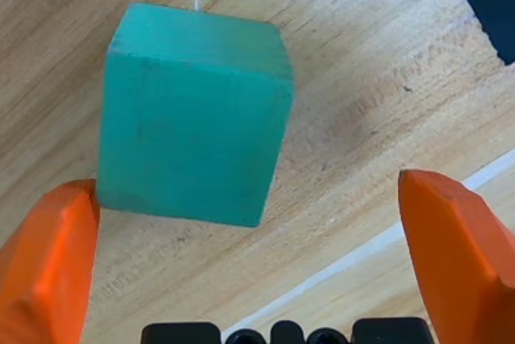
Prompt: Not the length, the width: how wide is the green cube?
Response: 40 mm

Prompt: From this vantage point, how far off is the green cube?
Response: 119 mm

